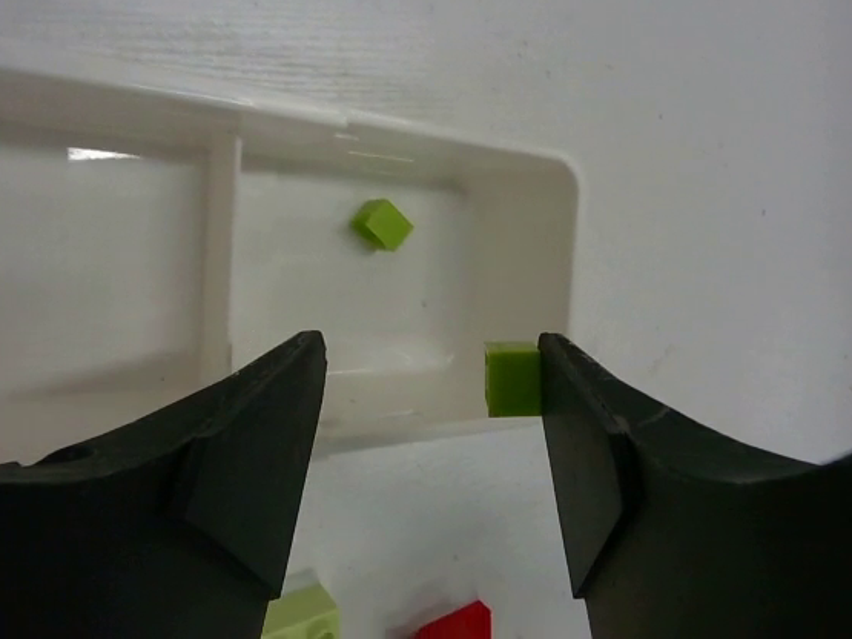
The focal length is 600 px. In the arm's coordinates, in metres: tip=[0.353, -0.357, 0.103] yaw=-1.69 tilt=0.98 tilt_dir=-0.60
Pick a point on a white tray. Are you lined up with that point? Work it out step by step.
White tray: pixel (160, 232)
Spot straight below the gripper: (310, 312)
Offset right in the image ≈ -0.050 m
Offset up in the image ≈ 0.029 m
Image right, in the arm's axes = (cos(yaw), sin(yaw)) = (cos(-1.69), sin(-1.69)) = (-0.119, -0.993)
Image up, in the arm's axes = (-sin(yaw), cos(yaw)) = (0.993, -0.119)
Move = offset right · image right + offset up · image up = -0.050 · (-0.119, -0.993) + 0.029 · (0.993, -0.119) = (0.035, 0.046) m
Goal = tip + move = (0.353, -0.357) + (0.035, 0.046) = (0.388, -0.311) m
Length of the move = √(0.035² + 0.046²) = 0.058 m
Lined up (within 0.02 m)? 0.058 ≥ 0.02, so no
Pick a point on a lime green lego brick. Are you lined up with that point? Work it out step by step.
Lime green lego brick: pixel (303, 615)
Spot straight below the gripper: (310, 312)
Offset right in the image ≈ -0.009 m
Offset up in the image ≈ -0.110 m
Image right, in the arm's axes = (cos(yaw), sin(yaw)) = (cos(-1.69), sin(-1.69)) = (-0.119, -0.993)
Image up, in the arm's axes = (-sin(yaw), cos(yaw)) = (0.993, -0.119)
Move = offset right · image right + offset up · image up = -0.009 · (-0.119, -0.993) + (-0.110) · (0.993, -0.119) = (-0.108, 0.022) m
Goal = tip + move = (0.353, -0.357) + (-0.108, 0.022) = (0.245, -0.335) m
Length of the move = √((-0.108)² + 0.022²) = 0.110 m
Lined up (within 0.02 m)? 0.110 ≥ 0.02, so no
